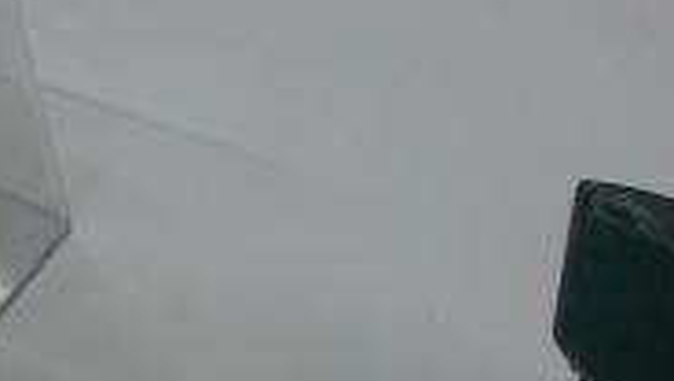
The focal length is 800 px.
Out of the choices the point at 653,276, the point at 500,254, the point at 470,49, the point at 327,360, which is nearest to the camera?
the point at 653,276

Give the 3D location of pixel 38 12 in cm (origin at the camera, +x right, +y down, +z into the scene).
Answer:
(-11.4, -6.9, 29.0)

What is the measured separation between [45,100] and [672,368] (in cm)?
22.1

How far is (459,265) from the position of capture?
222 mm

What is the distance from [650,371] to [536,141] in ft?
0.583

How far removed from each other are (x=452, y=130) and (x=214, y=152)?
7.3 centimetres

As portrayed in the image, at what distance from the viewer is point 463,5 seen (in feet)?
0.990

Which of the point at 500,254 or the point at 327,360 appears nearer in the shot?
the point at 327,360

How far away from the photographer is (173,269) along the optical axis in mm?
214

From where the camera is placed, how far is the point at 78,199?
8.96 inches

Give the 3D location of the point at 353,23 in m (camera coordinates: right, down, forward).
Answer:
(0.005, -0.060, 0.293)

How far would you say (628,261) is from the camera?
0.085 meters

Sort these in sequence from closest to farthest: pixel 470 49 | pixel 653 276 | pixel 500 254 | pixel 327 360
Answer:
pixel 653 276
pixel 327 360
pixel 500 254
pixel 470 49

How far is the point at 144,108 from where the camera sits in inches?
10.08

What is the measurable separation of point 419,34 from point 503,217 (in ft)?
0.278

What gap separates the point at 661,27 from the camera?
11.72 inches

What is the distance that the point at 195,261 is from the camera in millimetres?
216

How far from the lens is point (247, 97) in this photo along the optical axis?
26.2 cm

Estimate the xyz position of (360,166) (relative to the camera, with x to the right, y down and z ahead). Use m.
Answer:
(0.006, -0.007, 0.244)

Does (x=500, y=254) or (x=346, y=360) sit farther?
(x=500, y=254)

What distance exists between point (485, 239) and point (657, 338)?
14.6 centimetres
